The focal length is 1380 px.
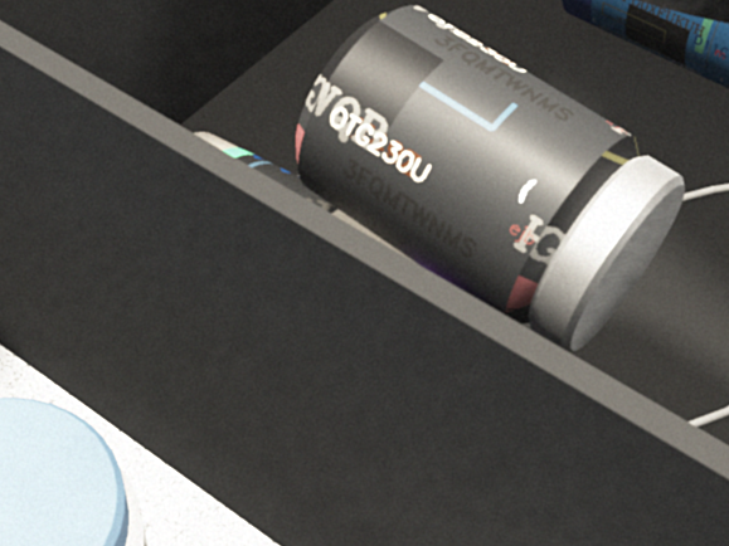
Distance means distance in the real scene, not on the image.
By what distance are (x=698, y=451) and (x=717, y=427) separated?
0.212 m

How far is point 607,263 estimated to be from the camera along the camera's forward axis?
382 millimetres

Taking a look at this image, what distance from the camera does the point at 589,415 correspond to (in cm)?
30.2

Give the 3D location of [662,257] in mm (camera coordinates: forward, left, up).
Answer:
(544, -117, 6)

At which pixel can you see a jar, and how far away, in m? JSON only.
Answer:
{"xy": [485, 174], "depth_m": 0.391}

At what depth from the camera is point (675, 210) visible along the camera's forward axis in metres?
0.419

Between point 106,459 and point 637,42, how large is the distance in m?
0.335

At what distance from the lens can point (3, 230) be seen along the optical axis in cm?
44.4

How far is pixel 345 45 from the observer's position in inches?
16.27

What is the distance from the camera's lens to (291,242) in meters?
0.335

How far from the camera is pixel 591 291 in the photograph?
15.15 inches

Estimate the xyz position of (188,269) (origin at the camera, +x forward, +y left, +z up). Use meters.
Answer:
(0.379, 0.048, 0.001)

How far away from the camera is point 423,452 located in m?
0.359
